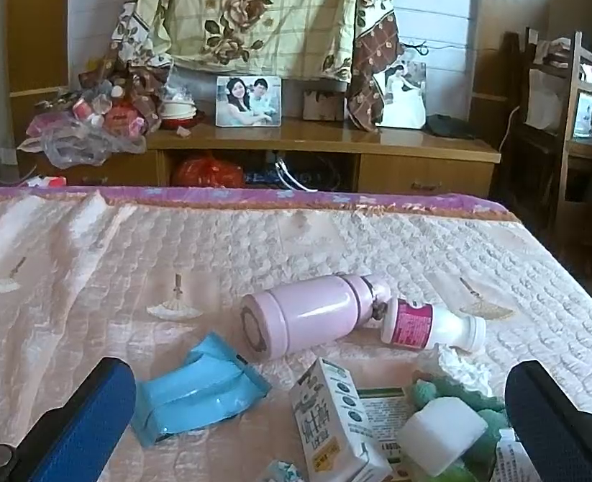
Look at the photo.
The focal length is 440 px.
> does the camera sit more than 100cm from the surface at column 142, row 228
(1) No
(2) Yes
1
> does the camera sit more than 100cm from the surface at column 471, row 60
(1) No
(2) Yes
2
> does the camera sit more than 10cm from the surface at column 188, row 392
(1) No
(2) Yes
2
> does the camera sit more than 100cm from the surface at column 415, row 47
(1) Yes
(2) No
1
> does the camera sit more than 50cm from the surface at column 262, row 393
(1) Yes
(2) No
2
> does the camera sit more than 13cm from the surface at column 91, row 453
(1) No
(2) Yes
1
